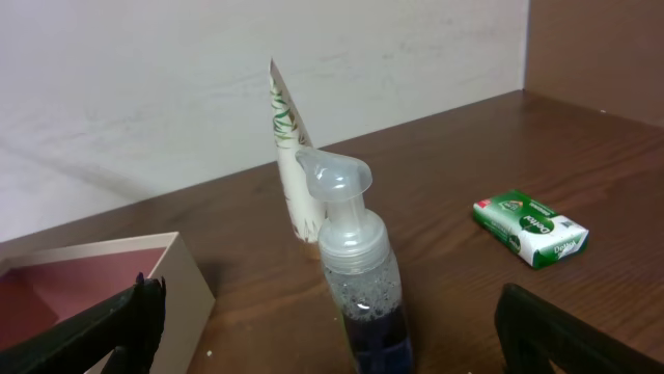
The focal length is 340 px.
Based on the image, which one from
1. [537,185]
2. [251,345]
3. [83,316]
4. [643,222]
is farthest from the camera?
[537,185]

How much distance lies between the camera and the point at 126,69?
0.504 meters

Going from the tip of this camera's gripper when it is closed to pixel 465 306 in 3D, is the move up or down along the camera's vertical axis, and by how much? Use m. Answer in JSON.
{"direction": "down", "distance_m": 0.067}

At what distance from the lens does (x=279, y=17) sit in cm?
52.6

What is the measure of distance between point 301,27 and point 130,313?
54.2 centimetres

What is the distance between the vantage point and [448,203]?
16.13 inches

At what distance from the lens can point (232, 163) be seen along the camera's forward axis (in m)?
0.613

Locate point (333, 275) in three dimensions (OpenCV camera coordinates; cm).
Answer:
(0.3, 5.1, 18.9)

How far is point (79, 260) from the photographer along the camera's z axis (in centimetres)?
31.2

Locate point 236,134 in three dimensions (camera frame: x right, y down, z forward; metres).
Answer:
(-0.163, -0.089, 0.591)

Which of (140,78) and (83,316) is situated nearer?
(83,316)

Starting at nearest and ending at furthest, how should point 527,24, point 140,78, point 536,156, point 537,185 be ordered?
point 537,185
point 536,156
point 140,78
point 527,24

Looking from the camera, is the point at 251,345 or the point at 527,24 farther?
the point at 527,24

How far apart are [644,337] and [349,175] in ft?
0.790

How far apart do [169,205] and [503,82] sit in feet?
2.230

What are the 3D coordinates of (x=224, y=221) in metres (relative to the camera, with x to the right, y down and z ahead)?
(-0.149, 0.052, 0.480)

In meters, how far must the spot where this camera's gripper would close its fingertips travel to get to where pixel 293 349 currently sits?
0.214

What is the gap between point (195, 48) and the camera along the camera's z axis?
1.692 feet

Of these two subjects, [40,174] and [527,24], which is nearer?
[40,174]

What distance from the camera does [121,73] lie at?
0.505 metres

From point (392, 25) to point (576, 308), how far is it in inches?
19.45

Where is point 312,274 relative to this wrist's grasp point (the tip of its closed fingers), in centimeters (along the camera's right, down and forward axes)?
(-1.7, 5.8, 25.8)

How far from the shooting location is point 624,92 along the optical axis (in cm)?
49.9

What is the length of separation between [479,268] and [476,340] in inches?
3.01

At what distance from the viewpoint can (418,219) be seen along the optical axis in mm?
394

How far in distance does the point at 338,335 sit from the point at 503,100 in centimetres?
58.5

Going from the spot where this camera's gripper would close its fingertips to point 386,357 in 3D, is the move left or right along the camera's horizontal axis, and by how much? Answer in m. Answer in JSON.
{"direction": "right", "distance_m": 0.036}
